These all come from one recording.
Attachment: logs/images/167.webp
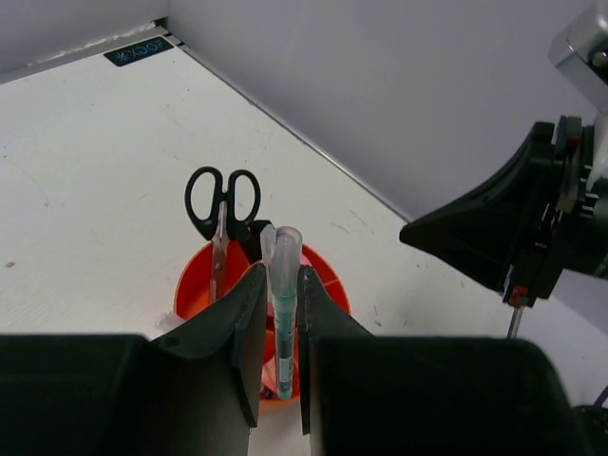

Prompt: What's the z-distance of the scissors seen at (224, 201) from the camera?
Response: 0.316 meters

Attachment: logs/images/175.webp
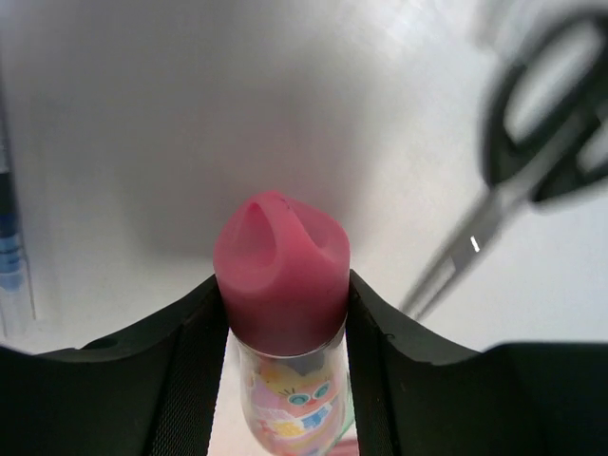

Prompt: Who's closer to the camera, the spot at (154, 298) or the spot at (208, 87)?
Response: The spot at (208, 87)

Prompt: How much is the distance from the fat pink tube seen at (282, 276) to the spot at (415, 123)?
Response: 0.073 meters

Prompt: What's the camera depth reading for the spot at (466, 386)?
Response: 0.043 meters

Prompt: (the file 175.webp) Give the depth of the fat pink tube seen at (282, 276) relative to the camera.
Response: 0.102 meters

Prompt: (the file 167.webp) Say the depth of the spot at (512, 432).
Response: 0.029 meters

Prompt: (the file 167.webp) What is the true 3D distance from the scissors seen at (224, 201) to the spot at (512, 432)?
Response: 0.301 meters

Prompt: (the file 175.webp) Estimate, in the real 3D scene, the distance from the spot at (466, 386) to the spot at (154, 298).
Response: 0.156 meters

